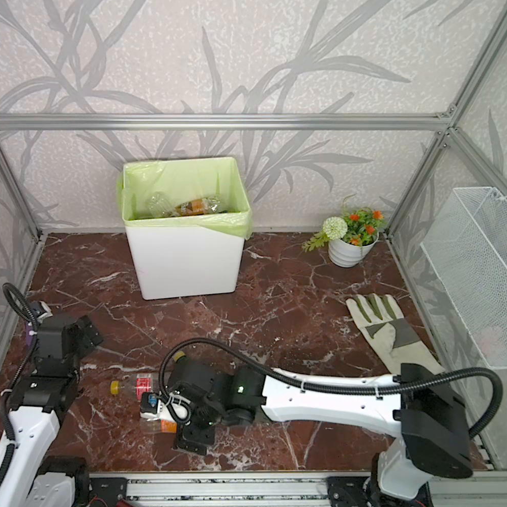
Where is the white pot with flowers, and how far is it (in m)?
(347, 237), 1.047 m
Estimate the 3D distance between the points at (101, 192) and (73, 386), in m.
0.70
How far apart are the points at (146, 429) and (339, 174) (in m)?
0.89
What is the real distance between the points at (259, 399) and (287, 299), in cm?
57.1
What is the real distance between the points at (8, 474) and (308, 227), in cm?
109.7
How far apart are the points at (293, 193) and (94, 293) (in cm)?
68.3
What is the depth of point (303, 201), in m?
1.21
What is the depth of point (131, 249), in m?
0.90
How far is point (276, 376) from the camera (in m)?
0.54
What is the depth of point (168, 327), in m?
1.01
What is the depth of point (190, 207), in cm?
103.4
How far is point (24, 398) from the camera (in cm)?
55.2
